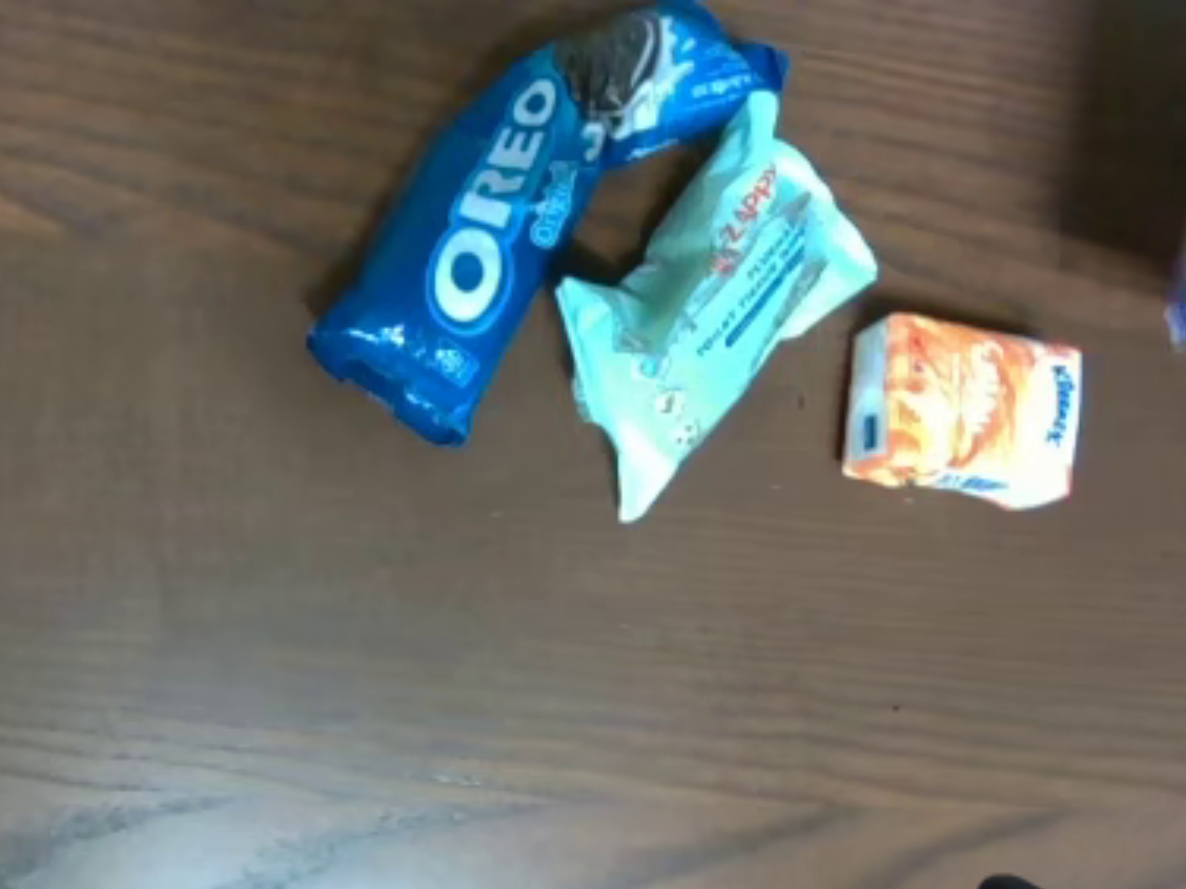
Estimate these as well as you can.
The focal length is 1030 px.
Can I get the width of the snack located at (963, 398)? Around 77 mm across.
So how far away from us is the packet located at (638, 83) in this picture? That's 317 mm.
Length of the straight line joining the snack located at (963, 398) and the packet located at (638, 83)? That's roughly 151 mm.
